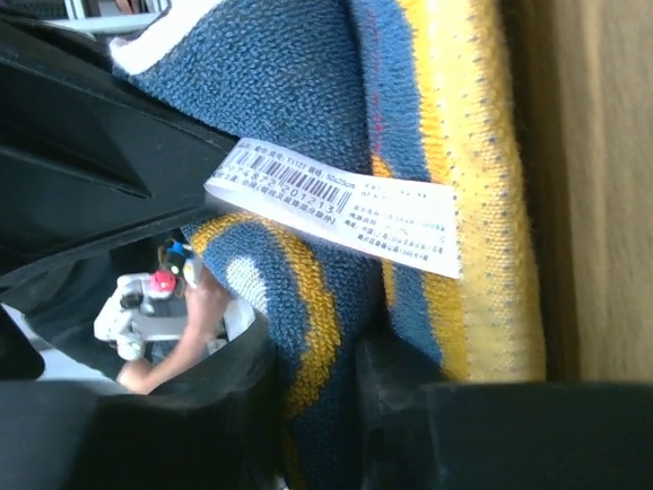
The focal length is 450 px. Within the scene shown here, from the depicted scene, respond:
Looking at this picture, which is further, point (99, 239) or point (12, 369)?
point (12, 369)

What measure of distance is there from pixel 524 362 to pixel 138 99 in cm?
10.1

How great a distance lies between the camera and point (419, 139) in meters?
0.08

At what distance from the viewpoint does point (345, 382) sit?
105 mm

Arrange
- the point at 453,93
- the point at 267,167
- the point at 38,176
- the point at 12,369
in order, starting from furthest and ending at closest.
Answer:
the point at 12,369
the point at 38,176
the point at 267,167
the point at 453,93

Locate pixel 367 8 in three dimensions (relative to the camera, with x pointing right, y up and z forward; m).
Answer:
(0.008, 0.048, 0.090)

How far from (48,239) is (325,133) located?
0.285 feet

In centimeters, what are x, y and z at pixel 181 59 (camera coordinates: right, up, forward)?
(-3.2, 4.1, 10.0)

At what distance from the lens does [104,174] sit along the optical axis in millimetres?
118

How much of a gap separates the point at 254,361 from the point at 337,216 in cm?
3.4

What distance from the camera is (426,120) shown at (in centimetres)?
8.1

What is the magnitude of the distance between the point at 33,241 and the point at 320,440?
0.318ft

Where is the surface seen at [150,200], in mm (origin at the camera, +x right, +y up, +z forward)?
(-47, 12, 121)

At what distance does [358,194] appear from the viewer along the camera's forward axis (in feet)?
0.32

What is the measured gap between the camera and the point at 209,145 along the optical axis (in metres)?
0.11

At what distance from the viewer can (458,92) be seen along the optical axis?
73 mm

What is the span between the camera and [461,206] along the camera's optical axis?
0.08 meters

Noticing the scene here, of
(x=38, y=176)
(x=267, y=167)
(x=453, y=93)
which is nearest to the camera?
(x=453, y=93)

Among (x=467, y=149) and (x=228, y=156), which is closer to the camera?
(x=467, y=149)

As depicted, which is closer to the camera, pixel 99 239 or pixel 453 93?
pixel 453 93

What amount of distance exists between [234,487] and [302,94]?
0.08 m

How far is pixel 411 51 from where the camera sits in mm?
80

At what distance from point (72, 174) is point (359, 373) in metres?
0.09
